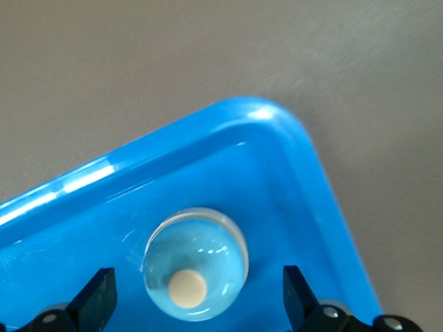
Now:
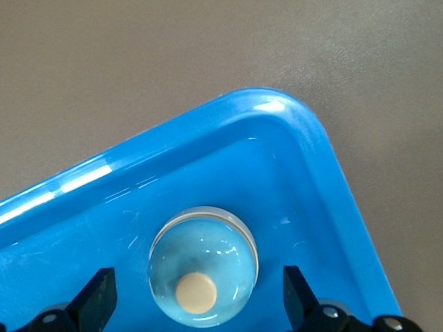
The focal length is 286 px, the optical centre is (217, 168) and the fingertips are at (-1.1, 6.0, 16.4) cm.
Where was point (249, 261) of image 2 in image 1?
[238, 260]
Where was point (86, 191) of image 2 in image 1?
[87, 192]
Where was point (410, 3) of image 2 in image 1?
[392, 16]
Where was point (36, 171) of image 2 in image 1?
[39, 173]
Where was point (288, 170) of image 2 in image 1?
[276, 174]
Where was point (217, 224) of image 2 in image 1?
[209, 225]
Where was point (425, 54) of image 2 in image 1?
[407, 64]
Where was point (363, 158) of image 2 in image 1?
[347, 163]
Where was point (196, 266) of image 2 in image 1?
[188, 264]
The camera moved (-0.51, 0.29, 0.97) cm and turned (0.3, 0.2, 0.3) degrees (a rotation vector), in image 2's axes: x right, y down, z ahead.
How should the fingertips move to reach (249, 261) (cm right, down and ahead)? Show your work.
Same point in image 1: (238, 260)
Lens distortion: small
Without the rotation = (238, 260) rotated by (-0.3, -0.2, -0.3) degrees = (238, 262)
Shift in x = 238 - 249 = -11 px
Pixels from centre = 238 - 217 = 21 px
Depth = (focal length * move right - pixels from centre * move ahead) / shift = (286 * (-0.51) - 21 * 0.97) / (-11) = (-145.86 - 20.37) / (-11) = -166.23 / (-11) = 15.1 cm
Right of the camera = (x - centre x) * depth / focal length = (249 - 217) * 15.1 / 286 = 1.7 cm
Down from the camera = (y - centre y) * depth / focal length = (261 - 168) * 15.1 / 286 = 4.9 cm
From the fingertips = (right, down, depth) - fingertips = (1.7, 4.9, 15.1) - (-1.1, 6.0, 16.4) = (2.8, -1.1, -1.3) cm
Is that point where the fingertips would close? maybe
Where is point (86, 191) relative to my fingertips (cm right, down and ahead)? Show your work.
Same point in image 1: (87, 192)
Lens distortion: small
Without the rotation = (87, 192) rotated by (-0.3, -0.2, -0.3) degrees = (86, 194)
Shift in y = 194 - 191 = 3 px, too small to triangulate
Estimated depth ≈ 15.3 cm
Right of the camera = (x - centre x) * depth / focal length = (86 - 217) * 15.3 / 286 = -7.0 cm
Down from the camera = (y - centre y) * depth / focal length = (191 - 168) * 15.3 / 286 = 1.2 cm
From the fingertips = (right, down, depth) - fingertips = (-7.0, 1.2, 15.3) - (-1.1, 6.0, 16.4) = (-5.9, -4.8, -1.1) cm
Is that point where the fingertips would close? no
